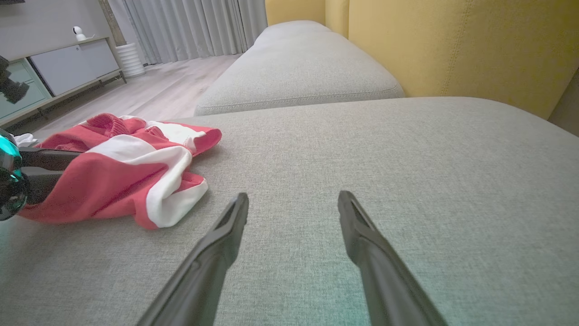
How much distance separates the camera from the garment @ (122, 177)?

6.7 inches

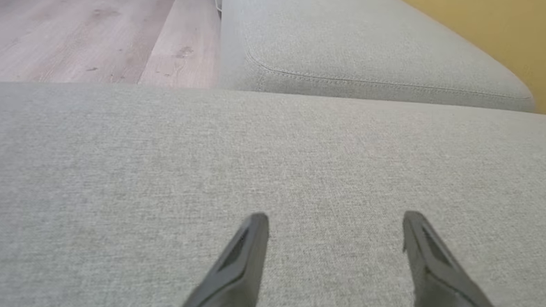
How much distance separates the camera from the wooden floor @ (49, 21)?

62.2 inches

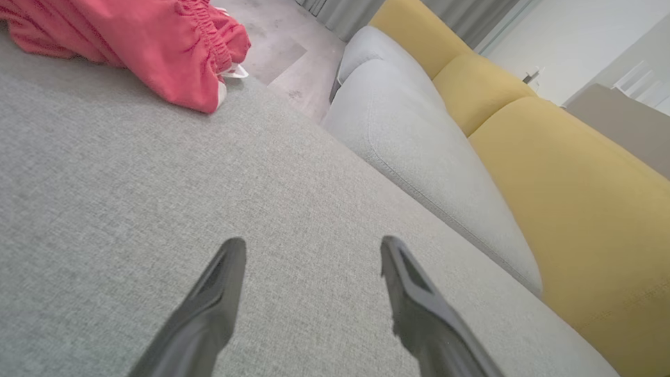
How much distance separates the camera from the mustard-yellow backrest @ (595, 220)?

33.5 inches

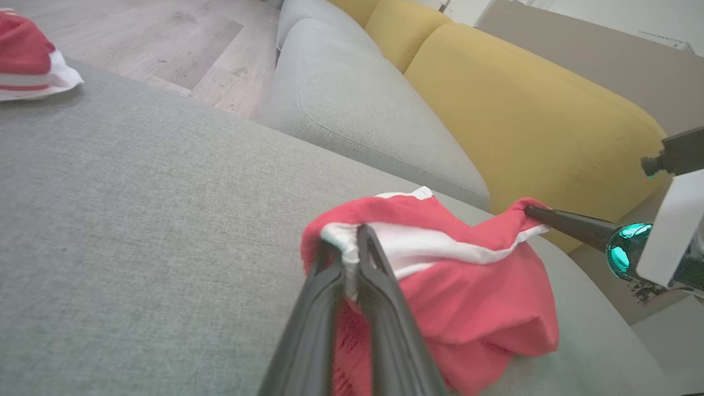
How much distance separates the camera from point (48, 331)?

4.0 inches

